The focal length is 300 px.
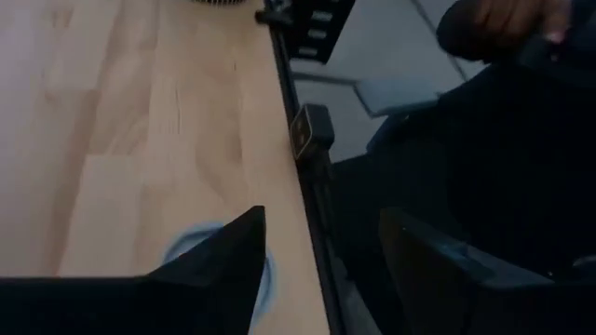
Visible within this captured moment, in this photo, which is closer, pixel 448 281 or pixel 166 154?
pixel 448 281

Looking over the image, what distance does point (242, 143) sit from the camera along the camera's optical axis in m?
0.326

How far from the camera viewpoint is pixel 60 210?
0.236 m

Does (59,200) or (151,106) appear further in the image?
(151,106)

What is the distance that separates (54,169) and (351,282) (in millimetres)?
275

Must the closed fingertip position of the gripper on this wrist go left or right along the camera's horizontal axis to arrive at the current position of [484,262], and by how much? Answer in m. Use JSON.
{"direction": "right", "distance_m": 0.030}

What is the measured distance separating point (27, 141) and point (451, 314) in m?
0.334

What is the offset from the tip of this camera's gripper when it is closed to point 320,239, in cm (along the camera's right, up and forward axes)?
(1.0, -4.8, 18.2)

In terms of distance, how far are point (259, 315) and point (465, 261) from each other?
4.95 inches

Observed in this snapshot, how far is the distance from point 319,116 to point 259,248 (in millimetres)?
224

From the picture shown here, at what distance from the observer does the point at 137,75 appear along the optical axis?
332mm

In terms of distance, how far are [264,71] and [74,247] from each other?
28.8 cm

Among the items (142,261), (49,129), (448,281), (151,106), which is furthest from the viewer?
(151,106)

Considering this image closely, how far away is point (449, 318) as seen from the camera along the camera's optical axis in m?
0.066

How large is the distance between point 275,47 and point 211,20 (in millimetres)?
97

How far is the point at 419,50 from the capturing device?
2.114 metres

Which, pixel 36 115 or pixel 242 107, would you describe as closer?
pixel 36 115

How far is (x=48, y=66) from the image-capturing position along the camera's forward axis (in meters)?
0.304

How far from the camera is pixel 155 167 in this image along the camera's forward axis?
280mm

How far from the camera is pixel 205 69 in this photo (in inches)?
14.59

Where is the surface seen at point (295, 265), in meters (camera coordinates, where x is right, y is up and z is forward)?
(-0.004, -0.085, 0.270)

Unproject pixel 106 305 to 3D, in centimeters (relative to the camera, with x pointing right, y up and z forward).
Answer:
(-2.2, -1.6, 3.4)

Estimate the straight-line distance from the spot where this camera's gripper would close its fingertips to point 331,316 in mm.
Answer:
180

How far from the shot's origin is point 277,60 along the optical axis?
422mm

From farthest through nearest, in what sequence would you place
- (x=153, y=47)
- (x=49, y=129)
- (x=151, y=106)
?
(x=153, y=47) > (x=151, y=106) > (x=49, y=129)

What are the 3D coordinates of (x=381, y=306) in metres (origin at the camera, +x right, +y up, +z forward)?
(0.074, -0.123, 0.272)

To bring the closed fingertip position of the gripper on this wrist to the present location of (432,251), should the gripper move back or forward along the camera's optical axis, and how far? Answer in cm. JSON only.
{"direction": "back", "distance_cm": 3.8}
